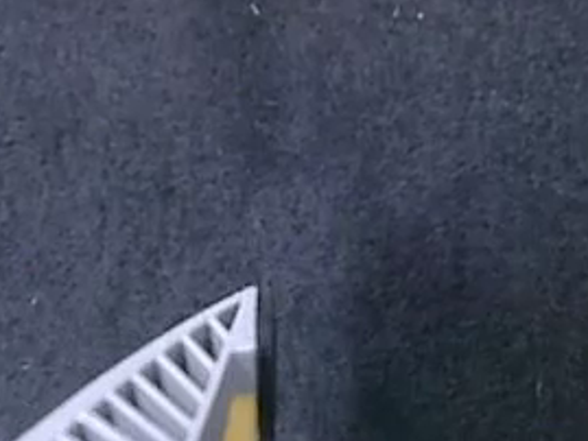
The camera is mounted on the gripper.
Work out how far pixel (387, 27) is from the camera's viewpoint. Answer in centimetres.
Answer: The depth is 14.4 cm.
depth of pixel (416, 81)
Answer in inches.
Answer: The camera is 5.6 in from pixel (416, 81).
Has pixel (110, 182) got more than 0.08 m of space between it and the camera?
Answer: Yes
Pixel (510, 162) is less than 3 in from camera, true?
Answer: No
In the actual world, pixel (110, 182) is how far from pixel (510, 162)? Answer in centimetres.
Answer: 6.0 cm or so.
